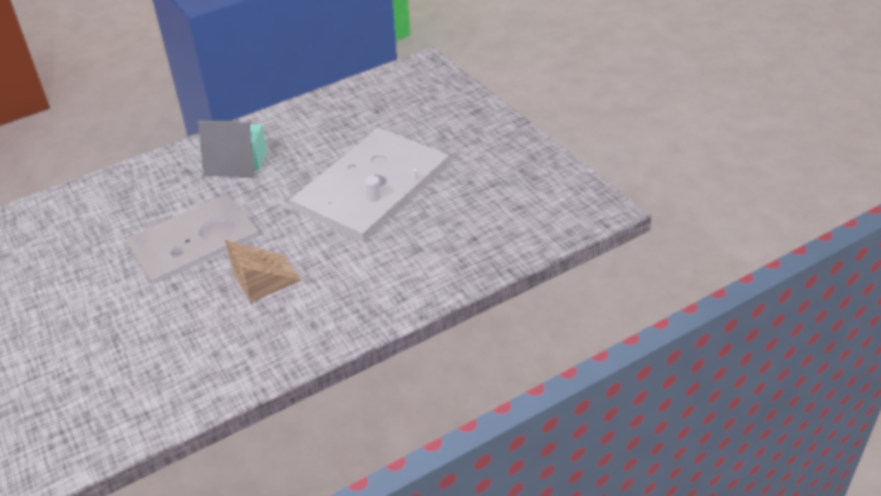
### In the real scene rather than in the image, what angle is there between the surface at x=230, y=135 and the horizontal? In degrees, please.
~71°

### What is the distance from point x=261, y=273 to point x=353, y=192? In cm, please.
~20.5 cm

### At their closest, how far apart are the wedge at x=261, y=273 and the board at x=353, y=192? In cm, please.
~7.5 cm

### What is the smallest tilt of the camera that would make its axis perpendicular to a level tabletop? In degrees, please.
~47°

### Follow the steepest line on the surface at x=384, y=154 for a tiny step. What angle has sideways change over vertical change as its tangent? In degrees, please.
~86°

